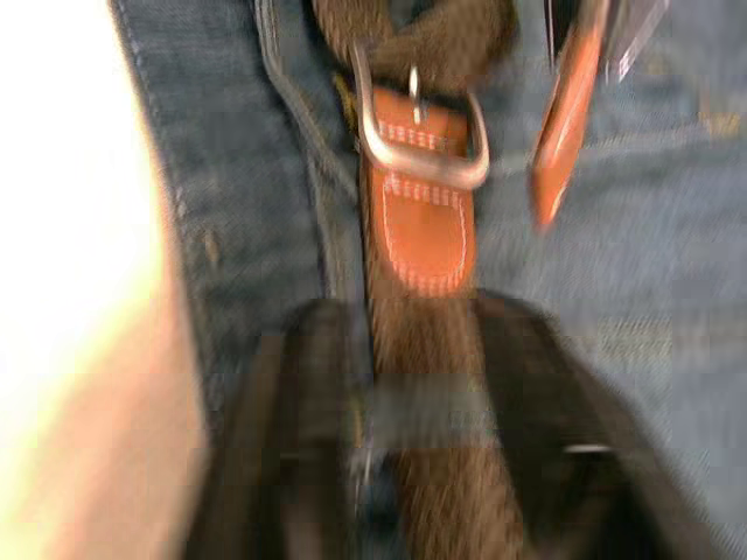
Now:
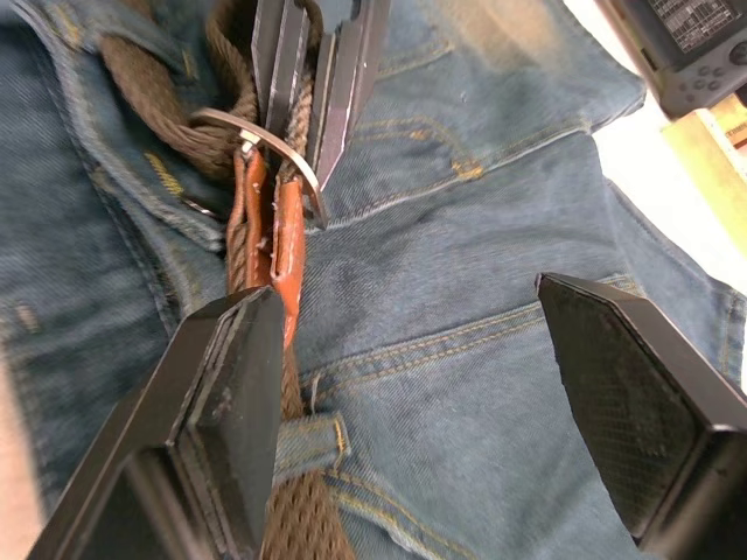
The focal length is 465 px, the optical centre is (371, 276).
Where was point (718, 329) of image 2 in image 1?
out of view
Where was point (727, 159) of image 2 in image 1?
out of view
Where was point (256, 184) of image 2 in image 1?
moved
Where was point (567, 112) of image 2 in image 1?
out of view
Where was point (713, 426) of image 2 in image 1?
on the gripper
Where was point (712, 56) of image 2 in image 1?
out of view
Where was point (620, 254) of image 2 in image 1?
out of view
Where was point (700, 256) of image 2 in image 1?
out of view
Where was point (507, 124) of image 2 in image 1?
out of view
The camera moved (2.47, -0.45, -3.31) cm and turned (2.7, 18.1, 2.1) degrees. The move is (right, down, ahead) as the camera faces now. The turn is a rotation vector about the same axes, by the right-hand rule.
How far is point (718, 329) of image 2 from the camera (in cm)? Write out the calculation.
Same point in image 1: out of view, so can't triangulate
Depth ≈ 32.4 cm
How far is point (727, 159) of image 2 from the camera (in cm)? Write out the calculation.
Same point in image 1: out of view, so can't triangulate
Depth ≈ 40.4 cm
